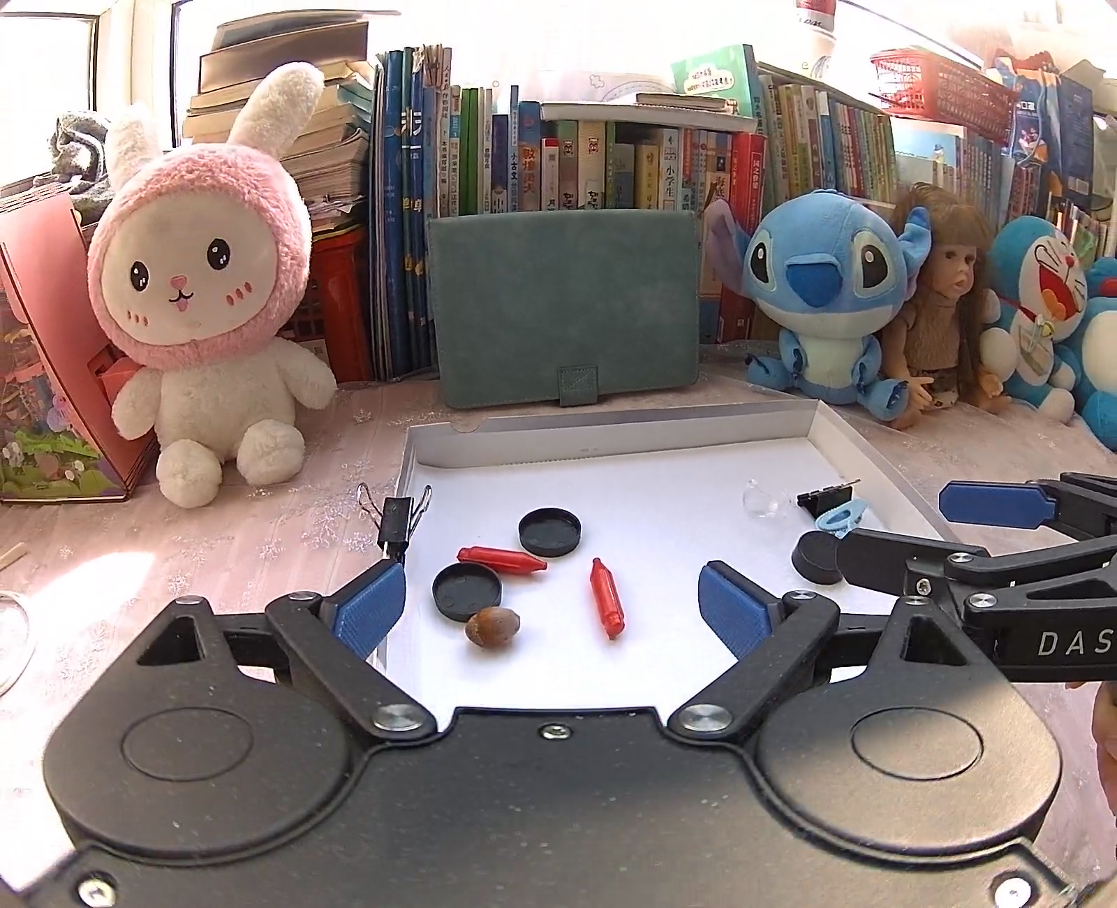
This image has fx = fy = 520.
deeper of the pink rabbit plush and the shallow white box: The shallow white box
object width the acorn: 0.8 in
nearest pick (the teal case, the acorn): The acorn
the black binder clip distance from lens: 9.6 in
